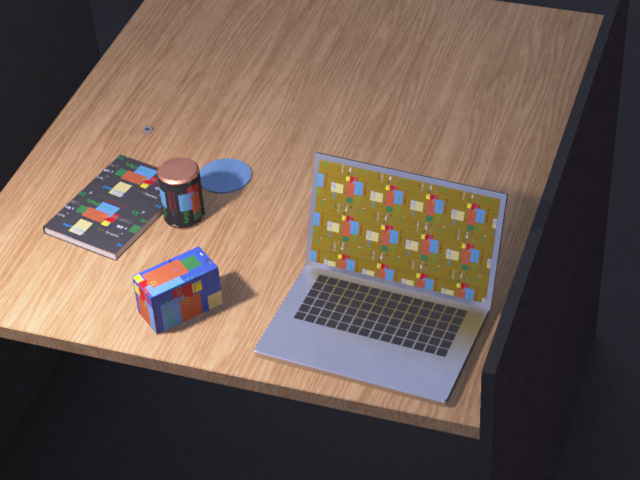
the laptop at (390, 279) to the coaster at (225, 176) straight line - 0.4 meters
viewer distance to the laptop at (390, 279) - 2.6 meters
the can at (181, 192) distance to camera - 2.7 meters
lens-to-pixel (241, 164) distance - 2.8 meters
